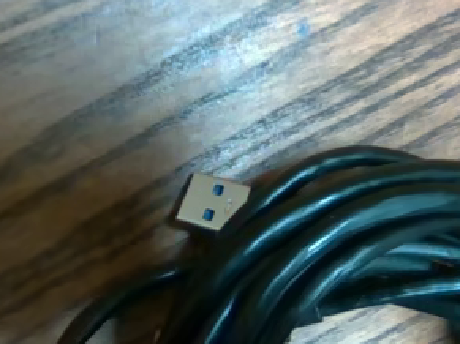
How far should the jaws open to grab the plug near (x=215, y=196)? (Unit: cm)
1.2 cm
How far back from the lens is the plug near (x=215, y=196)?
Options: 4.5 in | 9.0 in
4.5 in
